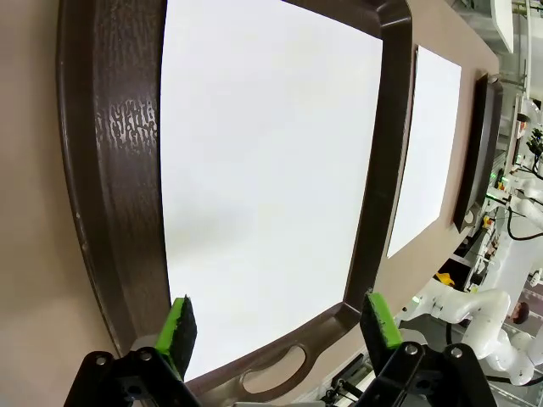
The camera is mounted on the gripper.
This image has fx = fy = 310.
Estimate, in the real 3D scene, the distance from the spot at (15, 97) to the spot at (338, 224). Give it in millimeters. 279
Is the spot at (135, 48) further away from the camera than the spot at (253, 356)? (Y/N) N
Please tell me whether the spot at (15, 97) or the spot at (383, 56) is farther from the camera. spot at (383, 56)
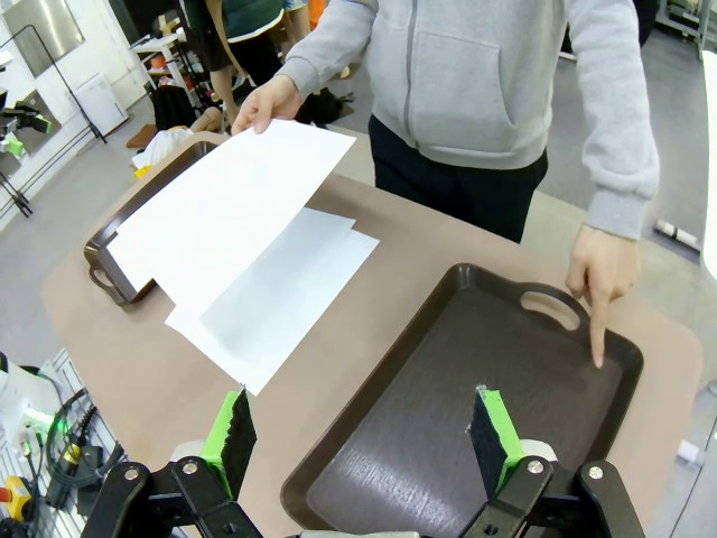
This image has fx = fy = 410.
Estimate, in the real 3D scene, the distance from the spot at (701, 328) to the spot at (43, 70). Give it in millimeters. 5143
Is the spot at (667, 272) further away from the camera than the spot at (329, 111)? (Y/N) N
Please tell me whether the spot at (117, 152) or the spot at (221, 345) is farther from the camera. spot at (117, 152)
